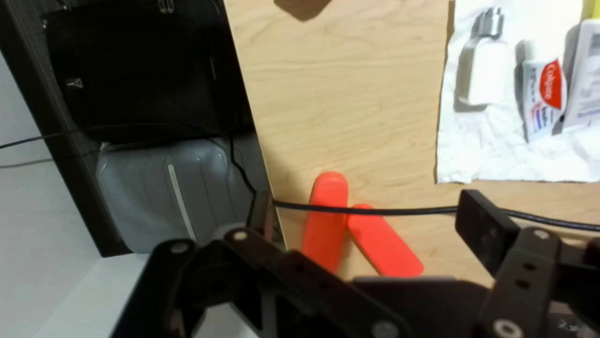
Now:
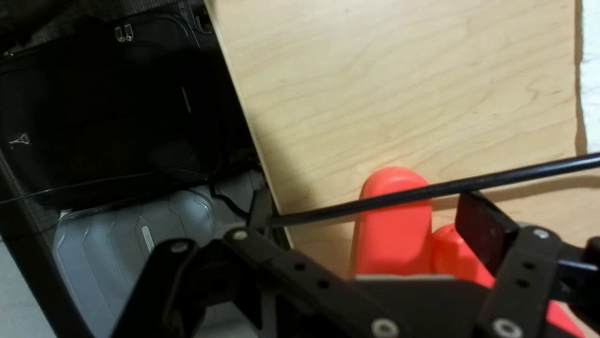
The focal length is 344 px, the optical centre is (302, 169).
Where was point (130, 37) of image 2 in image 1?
[171, 10]
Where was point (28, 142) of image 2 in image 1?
[81, 85]
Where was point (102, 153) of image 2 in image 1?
[141, 103]
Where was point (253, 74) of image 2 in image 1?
[265, 117]
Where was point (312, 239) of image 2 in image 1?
[287, 202]
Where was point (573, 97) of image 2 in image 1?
[434, 148]
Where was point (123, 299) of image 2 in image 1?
[149, 218]
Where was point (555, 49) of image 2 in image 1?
[426, 122]
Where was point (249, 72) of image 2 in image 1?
[263, 116]
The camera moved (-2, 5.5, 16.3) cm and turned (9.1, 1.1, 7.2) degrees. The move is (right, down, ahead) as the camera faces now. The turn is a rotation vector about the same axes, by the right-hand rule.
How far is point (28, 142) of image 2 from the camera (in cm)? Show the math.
Same point in image 1: (81, 85)
Lens distortion: small
Corrected for the turn = (81, 85) rotated by (-9.1, -1.1, -7.2) degrees = (71, 169)
Parallax in x = 71 - 28 = 43 px
Pixels from centre = 71 - 302 = -231 px
Depth = (focal length × move right - pixels from centre × move ahead) / parallax = (344 × (-2) - (-231) × 16.3) / 43 = (-688 - (-3765.3)) / 43 = 3077.3 / 43 = 71.6 cm
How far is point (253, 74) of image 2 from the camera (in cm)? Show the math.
Same point in image 1: (265, 117)
Lens distortion: small
Corrected for the turn = (265, 117) rotated by (-9.1, -1.1, -7.2) degrees = (256, 177)
Parallax in y = 177 - 74 = 103 px
Pixels from centre = 177 - 169 = 8 px
Depth = (focal length × move down - pixels from centre × move ahead) / parallax = (344 × 5.5 - 8 × 16.3) / 103 = (1892 - 130.4) / 103 = 1761.6 / 103 = 17.1 cm
